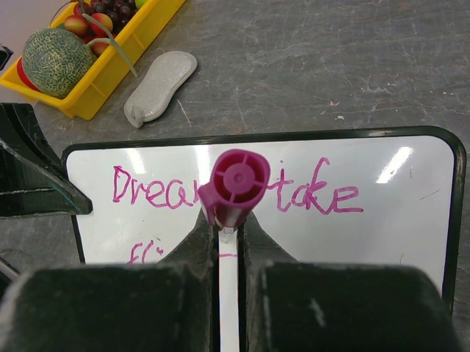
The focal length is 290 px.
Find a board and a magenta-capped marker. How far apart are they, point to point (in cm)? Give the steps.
Board: pixel (384, 203), depth ≈ 17.5 cm
Magenta-capped marker: pixel (237, 185), depth ≈ 6.7 cm
Offset across the image ≈ 9.3 cm
Depth offset = 17.5 − 6.7 = 10.8 cm
Total distance = √(offset across the image² + depth offset²) = √(9.3² + 10.8²) = 14.3 cm
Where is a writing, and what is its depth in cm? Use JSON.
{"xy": [160, 194], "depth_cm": 22.7}
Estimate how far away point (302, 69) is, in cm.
41.5
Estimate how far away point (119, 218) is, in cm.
24.5
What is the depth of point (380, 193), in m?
0.175
